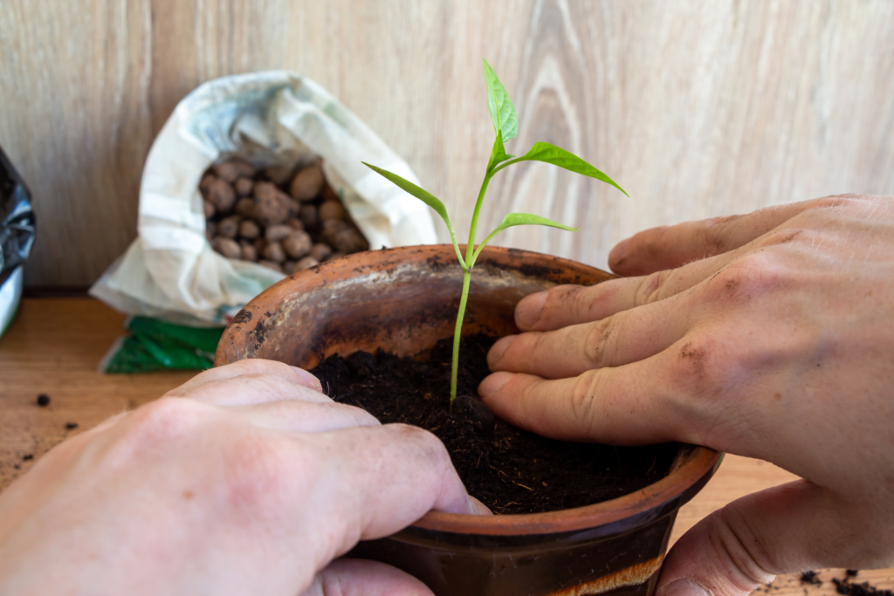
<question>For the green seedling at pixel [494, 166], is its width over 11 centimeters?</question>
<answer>no</answer>
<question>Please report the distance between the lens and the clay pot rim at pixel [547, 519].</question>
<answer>around 22.9 centimeters</answer>
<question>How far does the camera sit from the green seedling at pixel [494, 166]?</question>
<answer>around 28.9 centimeters</answer>
